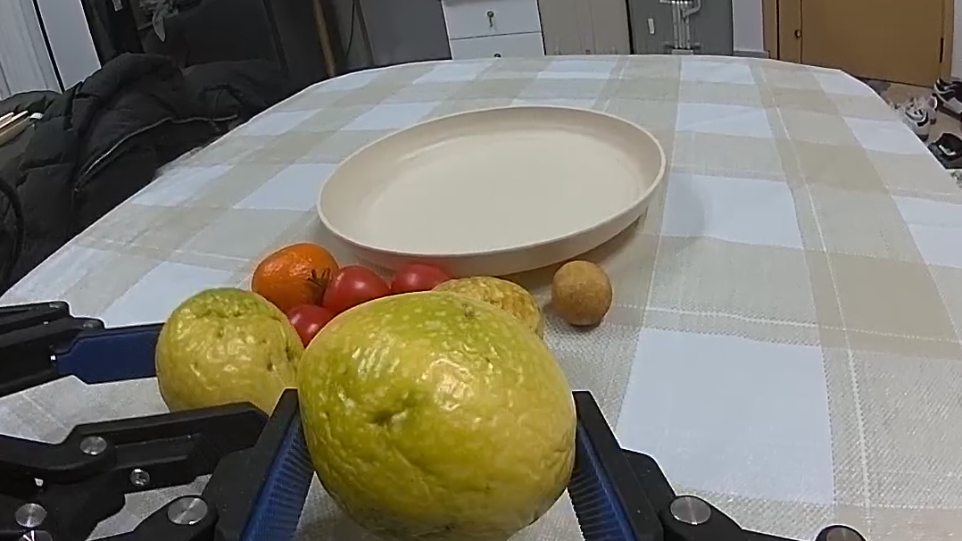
Operator: How wide is the small brown fruit from the gripper's point of view, in inches? Round it.
Robot: 1
Operator: Quick one: depth of the dark jacket, in inches? Round it.
Robot: 30
Operator: Length of the straight line joining the small brown fruit located at column 581, row 292 and the oval table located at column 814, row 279, in inches? Round it.
Robot: 5
Operator: Tell me how far into the scene the oval table sits, measured from the camera. Give it in inches. Round it.
Robot: 9
Operator: what depth is the small brown fruit at
Give it in inches. Round it.
Robot: 8
